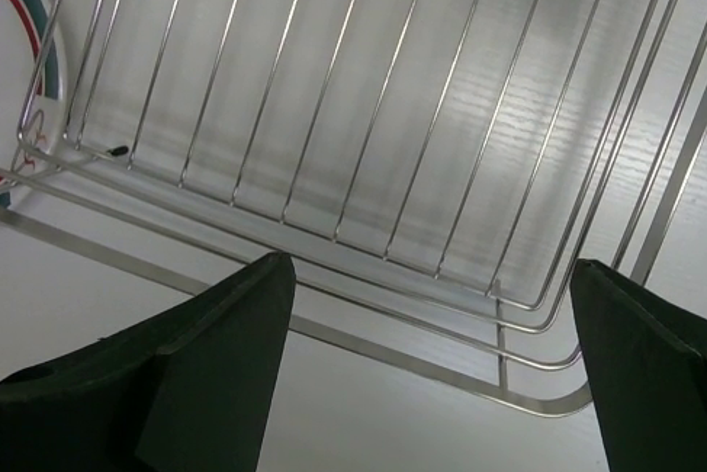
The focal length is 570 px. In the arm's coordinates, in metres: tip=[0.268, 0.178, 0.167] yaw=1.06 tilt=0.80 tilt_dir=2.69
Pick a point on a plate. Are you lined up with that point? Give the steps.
Plate: at (19, 25)
Spot straight below the gripper: (450, 209)
Offset right in the image: about -0.243 m
Offset up in the image: about 0.107 m
Image right, in the arm's axes = (cos(yaw), sin(yaw)) = (cos(1.06), sin(1.06)) = (0.489, 0.872)
Image up, in the arm's axes = (-sin(yaw), cos(yaw)) = (-0.872, 0.489)
Move = offset right * image right + offset up * image up = -0.243 * (0.489, 0.872) + 0.107 * (-0.872, 0.489) = (-0.212, -0.160) m
Goal = tip + move = (0.268, 0.178) + (-0.212, -0.160) = (0.056, 0.018) m
Length of the move = sqrt((-0.212)^2 + (-0.160)^2) = 0.266 m
Lined up (within 0.02 m)? 0.266 >= 0.02, so no
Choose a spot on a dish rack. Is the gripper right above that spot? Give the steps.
Dish rack: at (333, 66)
Spot straight below the gripper: (450, 209)
Offset right in the image: about -0.066 m
Offset up in the image: about 0.082 m
Image right, in the arm's axes = (cos(yaw), sin(yaw)) = (cos(1.06), sin(1.06)) = (0.489, 0.872)
Image up, in the arm's axes = (-sin(yaw), cos(yaw)) = (-0.872, 0.489)
Move = offset right * image right + offset up * image up = -0.066 * (0.489, 0.872) + 0.082 * (-0.872, 0.489) = (-0.104, -0.017) m
Goal = tip + move = (0.268, 0.178) + (-0.104, -0.017) = (0.164, 0.161) m
Length of the move = sqrt((-0.104)^2 + (-0.017)^2) = 0.105 m
Lined up (within 0.02 m)? 0.105 >= 0.02, so no
